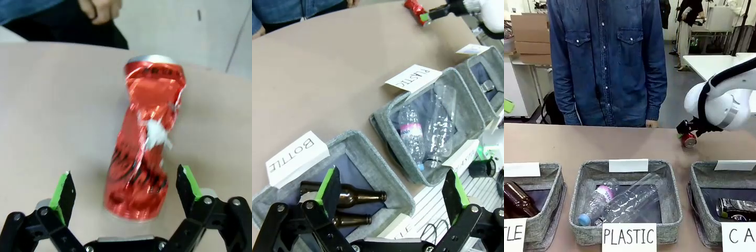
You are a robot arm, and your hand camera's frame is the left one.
depth of the shiny red can at pixel [146, 142] - 0.140 meters
depth reading for the spot at pixel [195, 207] - 0.094 meters
estimated 3D distance, the shiny red can at pixel [146, 142] to the spot at pixel [195, 207] - 0.061 meters
distance camera to the spot at pixel [24, 133] - 0.206 meters
camera depth of the spot at pixel [225, 106] - 0.176 meters
distance between the spot at pixel [18, 136] and the spot at pixel [225, 106] - 0.236 meters
